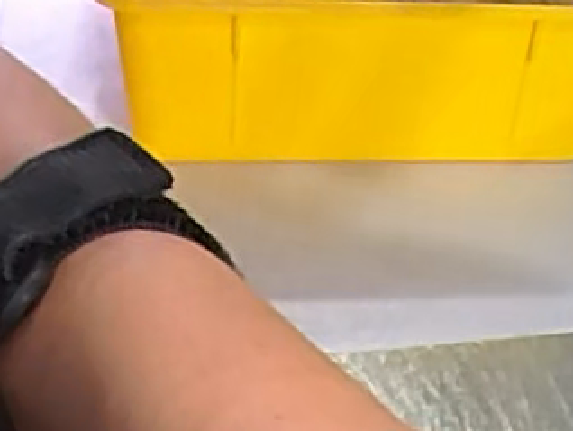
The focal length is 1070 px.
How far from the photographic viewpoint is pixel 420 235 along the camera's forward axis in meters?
0.335

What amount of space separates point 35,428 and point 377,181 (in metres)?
0.194

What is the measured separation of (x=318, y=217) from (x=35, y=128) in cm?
12.6

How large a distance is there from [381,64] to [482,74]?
0.033 m

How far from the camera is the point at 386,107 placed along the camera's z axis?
1.161 feet

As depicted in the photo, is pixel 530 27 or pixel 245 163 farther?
pixel 245 163

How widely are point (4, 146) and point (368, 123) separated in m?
0.157

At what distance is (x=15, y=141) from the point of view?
231mm

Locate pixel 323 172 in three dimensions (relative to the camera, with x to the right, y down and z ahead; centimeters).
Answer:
(1.3, -1.5, 36.2)

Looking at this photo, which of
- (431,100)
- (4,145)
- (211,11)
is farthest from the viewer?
(431,100)

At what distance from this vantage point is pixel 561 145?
0.368 metres

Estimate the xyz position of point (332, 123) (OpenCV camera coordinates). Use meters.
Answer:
(0.015, -0.031, 0.356)

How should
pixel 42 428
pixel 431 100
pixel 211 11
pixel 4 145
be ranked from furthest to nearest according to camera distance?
pixel 431 100 > pixel 211 11 > pixel 4 145 > pixel 42 428

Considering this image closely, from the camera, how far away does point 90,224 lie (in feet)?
0.658

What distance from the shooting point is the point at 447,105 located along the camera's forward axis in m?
0.351

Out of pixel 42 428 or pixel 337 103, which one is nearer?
pixel 42 428

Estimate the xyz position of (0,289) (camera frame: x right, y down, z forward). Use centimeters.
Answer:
(-5.1, 1.3, 19.5)

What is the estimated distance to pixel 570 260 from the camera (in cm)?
32.7

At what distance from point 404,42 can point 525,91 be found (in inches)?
1.87

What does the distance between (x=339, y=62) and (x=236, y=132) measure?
1.72 inches

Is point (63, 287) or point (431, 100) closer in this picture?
point (63, 287)

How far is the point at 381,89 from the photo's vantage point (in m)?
0.347

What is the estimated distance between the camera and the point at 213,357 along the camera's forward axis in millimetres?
168
